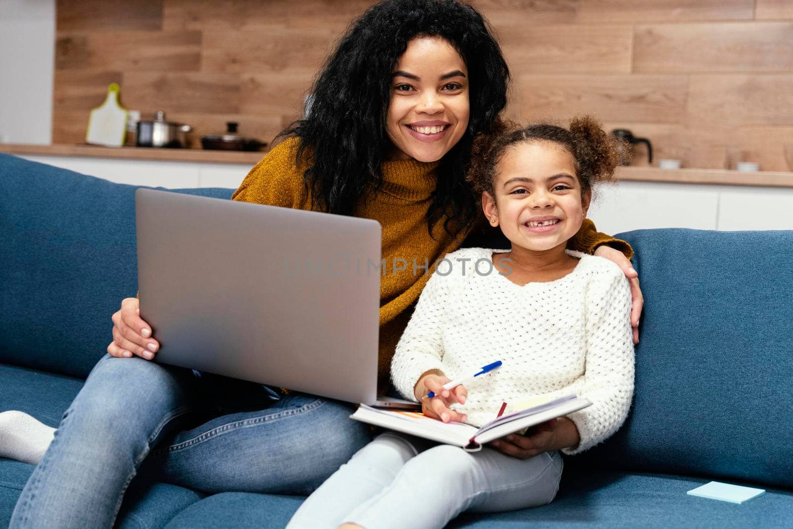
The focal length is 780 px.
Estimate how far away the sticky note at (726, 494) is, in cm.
127.4
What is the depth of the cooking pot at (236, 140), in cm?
312.7
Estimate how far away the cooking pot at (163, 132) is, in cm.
326.2
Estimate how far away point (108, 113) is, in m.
3.588
